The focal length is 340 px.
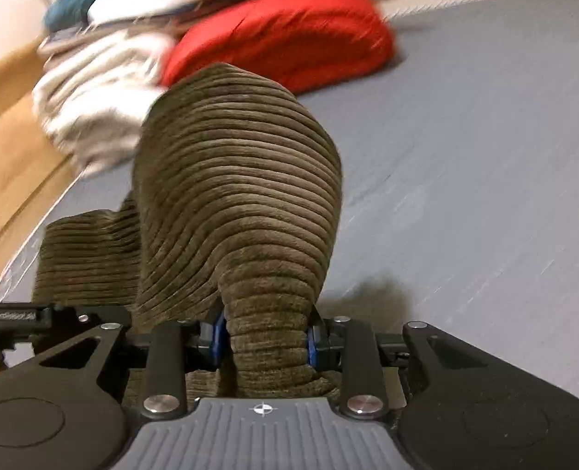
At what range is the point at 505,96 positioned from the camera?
0.466 m

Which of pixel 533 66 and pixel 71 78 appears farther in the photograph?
pixel 71 78

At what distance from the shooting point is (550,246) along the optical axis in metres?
0.271

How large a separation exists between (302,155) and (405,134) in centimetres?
42.2

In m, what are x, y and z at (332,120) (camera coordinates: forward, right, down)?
(0.642, 0.086, -0.220)

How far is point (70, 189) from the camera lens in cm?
109.8

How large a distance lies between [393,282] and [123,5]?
1022 millimetres

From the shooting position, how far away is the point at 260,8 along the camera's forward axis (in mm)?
661

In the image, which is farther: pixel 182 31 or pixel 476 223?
pixel 182 31

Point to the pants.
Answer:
(240,189)

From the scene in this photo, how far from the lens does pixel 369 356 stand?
80mm

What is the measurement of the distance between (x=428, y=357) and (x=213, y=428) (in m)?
0.052

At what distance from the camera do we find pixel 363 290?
342 mm

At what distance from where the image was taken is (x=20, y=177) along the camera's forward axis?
2.991ft

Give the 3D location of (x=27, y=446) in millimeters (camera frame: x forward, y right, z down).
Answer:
(36, -41, 35)

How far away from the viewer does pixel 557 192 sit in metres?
0.305

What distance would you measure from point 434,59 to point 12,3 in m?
1.657

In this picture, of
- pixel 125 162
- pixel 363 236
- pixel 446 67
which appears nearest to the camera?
pixel 363 236
